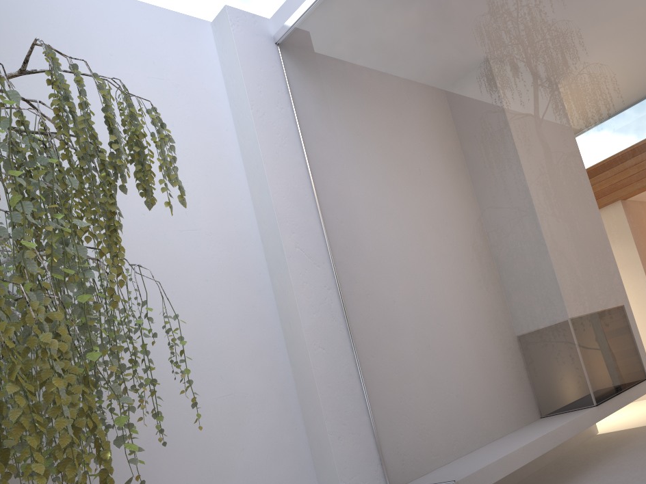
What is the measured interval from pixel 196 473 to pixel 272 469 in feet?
1.24

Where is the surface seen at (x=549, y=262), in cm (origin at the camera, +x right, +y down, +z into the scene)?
(94, 8, 229)

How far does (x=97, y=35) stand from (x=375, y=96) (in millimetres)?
1425

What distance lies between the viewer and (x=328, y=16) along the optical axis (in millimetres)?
3456

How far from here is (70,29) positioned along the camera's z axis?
3.34m

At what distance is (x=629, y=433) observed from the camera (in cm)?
200

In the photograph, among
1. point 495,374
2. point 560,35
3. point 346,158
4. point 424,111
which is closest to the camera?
point 560,35

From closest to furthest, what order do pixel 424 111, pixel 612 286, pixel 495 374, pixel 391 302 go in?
pixel 612 286 → pixel 495 374 → pixel 424 111 → pixel 391 302

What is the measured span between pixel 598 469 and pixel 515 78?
1707 mm

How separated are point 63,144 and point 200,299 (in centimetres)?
148

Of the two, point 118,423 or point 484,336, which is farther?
point 484,336

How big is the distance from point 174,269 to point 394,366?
1207 mm

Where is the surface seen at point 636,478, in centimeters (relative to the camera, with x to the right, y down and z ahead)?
(121, 92, 197)

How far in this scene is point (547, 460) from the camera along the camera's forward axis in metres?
2.29

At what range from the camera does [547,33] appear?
2.31 m

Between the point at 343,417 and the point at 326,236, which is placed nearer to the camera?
the point at 343,417

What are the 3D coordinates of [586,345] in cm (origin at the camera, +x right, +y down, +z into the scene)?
(106, 42, 215)

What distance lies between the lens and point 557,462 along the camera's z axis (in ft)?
7.39

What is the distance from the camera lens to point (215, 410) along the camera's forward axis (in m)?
2.97

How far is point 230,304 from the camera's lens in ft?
10.6

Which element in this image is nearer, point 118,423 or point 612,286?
point 118,423

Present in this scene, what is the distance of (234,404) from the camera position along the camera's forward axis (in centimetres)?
303

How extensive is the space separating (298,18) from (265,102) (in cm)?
54
